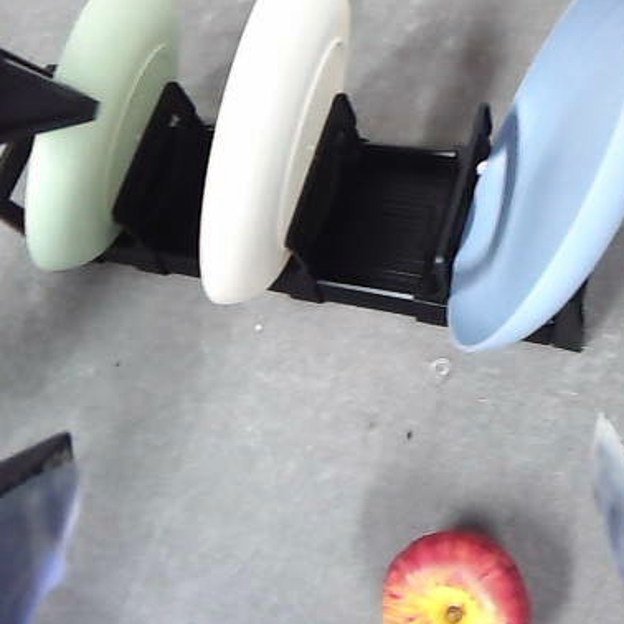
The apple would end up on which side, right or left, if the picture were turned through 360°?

right

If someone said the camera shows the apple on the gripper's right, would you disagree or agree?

agree

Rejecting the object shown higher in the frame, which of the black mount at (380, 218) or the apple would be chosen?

the apple

